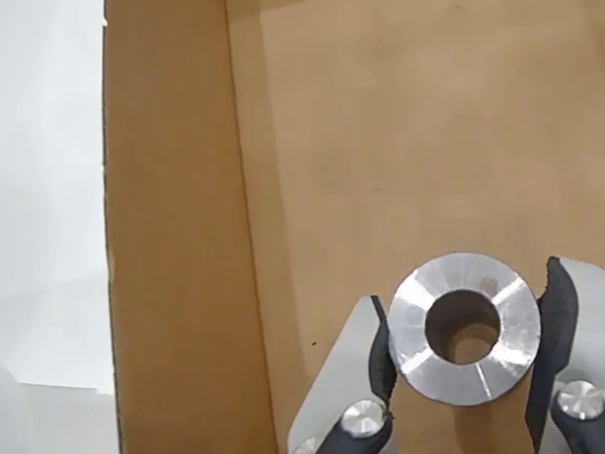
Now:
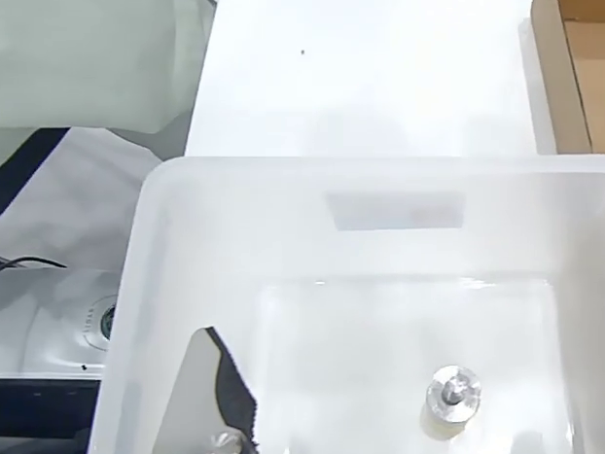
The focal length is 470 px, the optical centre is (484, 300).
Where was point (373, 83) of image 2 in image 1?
[20, 133]
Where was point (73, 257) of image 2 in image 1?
hidden
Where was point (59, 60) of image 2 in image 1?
out of view
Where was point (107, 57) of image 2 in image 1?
out of view
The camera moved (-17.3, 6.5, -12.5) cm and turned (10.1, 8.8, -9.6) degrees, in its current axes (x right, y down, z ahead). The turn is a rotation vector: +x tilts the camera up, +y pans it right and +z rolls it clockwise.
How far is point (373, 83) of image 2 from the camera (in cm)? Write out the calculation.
Same point in image 1: (20, 133)
Lens distortion: too large to triangulate
Depth by eye ≈ 32.5 cm
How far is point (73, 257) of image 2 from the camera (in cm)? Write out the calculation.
Same point in image 1: hidden, so can't triangulate
Depth by eye ≈ 86.6 cm
